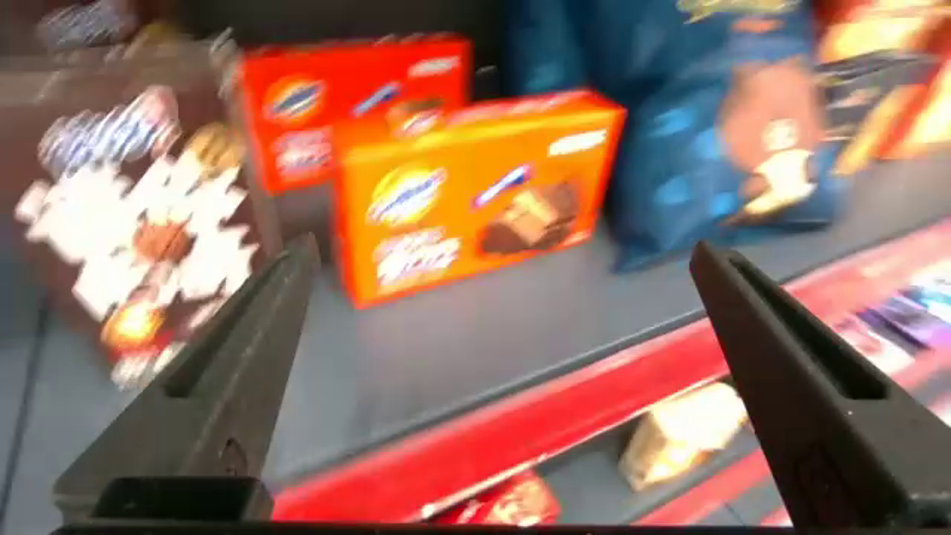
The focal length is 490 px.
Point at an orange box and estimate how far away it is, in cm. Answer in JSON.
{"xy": [470, 195], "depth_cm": 28.6}
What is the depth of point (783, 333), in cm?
8.7
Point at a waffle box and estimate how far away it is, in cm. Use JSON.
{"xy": [137, 208], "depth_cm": 19.4}
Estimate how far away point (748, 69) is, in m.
0.315
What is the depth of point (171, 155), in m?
0.189
